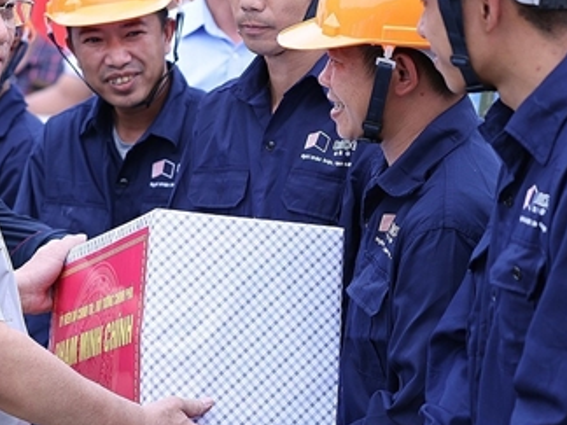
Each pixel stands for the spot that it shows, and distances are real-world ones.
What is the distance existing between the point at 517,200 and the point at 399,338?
0.57 m

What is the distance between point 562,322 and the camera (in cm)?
305

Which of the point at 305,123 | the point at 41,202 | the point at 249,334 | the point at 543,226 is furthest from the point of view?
the point at 41,202

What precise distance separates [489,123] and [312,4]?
5.24 ft

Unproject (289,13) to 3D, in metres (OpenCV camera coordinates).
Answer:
(0.02, -0.66, 4.85)

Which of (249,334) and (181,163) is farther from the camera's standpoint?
(181,163)

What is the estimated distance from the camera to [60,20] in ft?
18.3

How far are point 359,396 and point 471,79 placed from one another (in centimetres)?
99

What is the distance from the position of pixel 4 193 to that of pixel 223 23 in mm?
1576

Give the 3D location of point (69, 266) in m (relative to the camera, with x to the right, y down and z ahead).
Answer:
(-0.65, 0.16, 4.48)

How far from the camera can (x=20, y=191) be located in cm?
573

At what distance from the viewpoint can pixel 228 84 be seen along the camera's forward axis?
16.3ft

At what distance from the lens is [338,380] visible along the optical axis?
13.2ft

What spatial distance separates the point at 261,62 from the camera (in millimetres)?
4888

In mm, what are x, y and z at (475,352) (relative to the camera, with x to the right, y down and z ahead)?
(443, 324, 3412)

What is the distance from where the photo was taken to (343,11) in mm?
3967

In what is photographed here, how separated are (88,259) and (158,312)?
50cm

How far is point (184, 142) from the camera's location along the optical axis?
5436 millimetres

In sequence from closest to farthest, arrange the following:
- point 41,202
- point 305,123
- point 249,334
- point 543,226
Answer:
point 543,226
point 249,334
point 305,123
point 41,202

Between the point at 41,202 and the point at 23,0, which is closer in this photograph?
the point at 23,0

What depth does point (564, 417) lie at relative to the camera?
3.04 m

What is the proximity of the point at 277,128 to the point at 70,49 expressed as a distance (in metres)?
1.33

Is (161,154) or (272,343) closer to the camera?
(272,343)
